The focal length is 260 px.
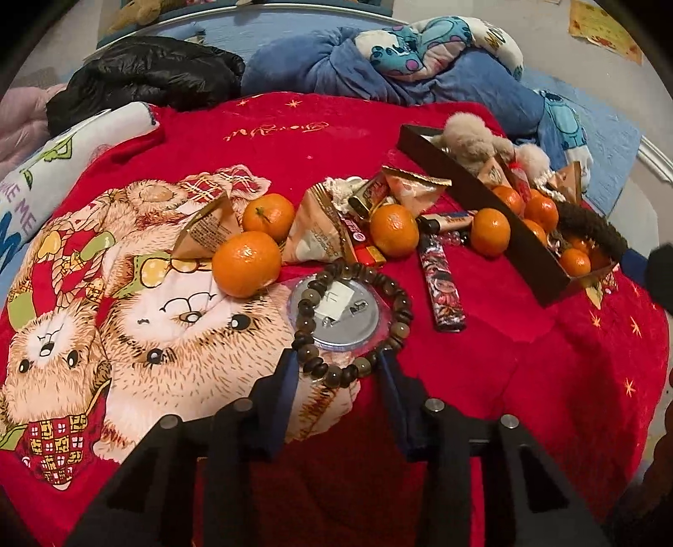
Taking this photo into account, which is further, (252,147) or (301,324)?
(252,147)

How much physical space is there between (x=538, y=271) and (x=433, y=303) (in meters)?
0.11

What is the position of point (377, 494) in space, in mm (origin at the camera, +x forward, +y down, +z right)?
(83, 87, 17)

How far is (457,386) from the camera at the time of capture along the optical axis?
12.0 centimetres

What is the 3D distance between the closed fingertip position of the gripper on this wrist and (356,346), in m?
0.01

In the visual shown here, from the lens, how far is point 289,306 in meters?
0.15

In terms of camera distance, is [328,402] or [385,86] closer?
[328,402]

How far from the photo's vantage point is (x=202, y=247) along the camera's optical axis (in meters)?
0.15

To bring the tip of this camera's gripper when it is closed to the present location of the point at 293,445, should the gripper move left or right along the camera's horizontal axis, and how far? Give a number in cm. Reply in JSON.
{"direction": "left", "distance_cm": 1.9}

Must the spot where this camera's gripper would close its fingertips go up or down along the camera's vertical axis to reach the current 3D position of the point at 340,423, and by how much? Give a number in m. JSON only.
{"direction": "down", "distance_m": 0.026}

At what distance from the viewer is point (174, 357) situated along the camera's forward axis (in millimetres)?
113

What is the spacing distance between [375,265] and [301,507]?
5.86 inches

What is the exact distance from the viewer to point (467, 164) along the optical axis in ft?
0.82

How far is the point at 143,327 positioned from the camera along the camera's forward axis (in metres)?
0.12

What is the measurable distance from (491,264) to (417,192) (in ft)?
0.28

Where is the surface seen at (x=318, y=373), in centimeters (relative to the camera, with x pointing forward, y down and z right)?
(12.0, 4.1, -0.9)

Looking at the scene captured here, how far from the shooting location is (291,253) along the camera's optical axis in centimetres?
16.6

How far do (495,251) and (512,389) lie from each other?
112 millimetres

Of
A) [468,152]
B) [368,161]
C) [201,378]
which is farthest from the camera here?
[368,161]

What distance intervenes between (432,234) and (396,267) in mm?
47

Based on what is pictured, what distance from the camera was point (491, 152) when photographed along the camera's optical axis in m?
0.22

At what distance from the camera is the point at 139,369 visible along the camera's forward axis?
104mm

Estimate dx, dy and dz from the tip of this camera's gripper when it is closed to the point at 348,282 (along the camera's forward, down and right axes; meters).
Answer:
(0.026, -0.039, 0.007)

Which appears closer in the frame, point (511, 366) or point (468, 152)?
point (511, 366)

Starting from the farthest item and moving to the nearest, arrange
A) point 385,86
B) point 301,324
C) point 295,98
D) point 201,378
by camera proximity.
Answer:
point 385,86
point 295,98
point 301,324
point 201,378

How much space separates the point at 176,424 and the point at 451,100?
0.83 m

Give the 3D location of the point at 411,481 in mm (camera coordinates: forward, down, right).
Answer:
(88, 85, 33)
